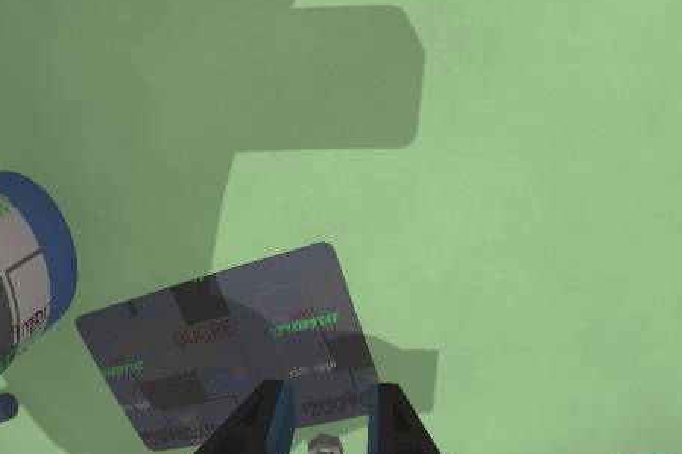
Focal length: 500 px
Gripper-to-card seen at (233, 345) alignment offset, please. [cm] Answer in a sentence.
To center the card seen at (233, 345) on the tool axis, the gripper moves 3.0 cm to the left and 0.1 cm up.
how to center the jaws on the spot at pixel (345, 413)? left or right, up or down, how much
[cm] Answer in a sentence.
Lining up the fingers on the spot at pixel (345, 413) means moving them 0.1 cm to the right and 2.2 cm down.
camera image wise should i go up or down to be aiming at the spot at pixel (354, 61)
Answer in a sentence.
To line up on the spot at pixel (354, 61), the camera view shows the gripper should go up.
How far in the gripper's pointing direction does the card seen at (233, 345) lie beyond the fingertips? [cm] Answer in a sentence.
The axial distance from the jaws to the card seen at (233, 345) is 2.5 cm.
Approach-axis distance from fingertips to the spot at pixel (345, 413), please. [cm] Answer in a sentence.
Along the gripper's pointing direction, the spot at pixel (345, 413) lies ahead of the fingertips by 2.4 cm.
